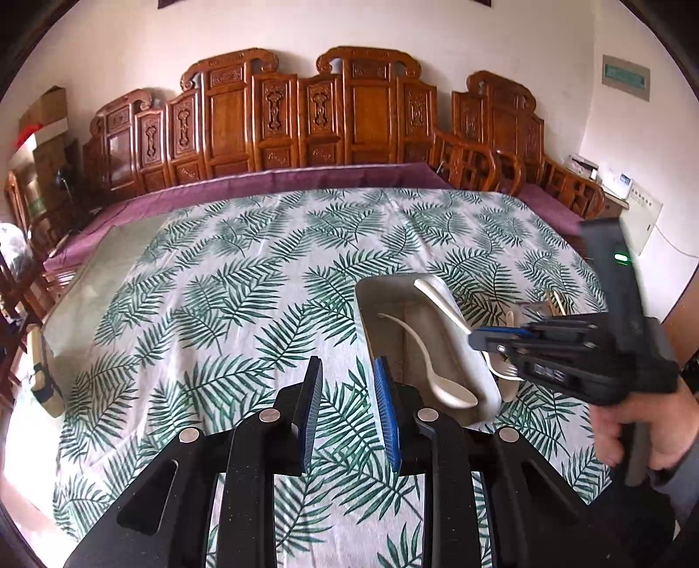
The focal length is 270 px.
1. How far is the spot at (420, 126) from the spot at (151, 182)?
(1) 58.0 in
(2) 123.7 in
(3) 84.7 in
1
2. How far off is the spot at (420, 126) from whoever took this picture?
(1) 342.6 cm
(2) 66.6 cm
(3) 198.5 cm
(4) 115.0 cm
4
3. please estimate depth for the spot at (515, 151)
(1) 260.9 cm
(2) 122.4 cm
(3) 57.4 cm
2
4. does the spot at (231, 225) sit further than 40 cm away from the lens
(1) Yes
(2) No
1
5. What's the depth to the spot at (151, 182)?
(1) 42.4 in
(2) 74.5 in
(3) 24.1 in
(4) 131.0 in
1
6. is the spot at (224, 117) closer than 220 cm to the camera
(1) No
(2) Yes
2
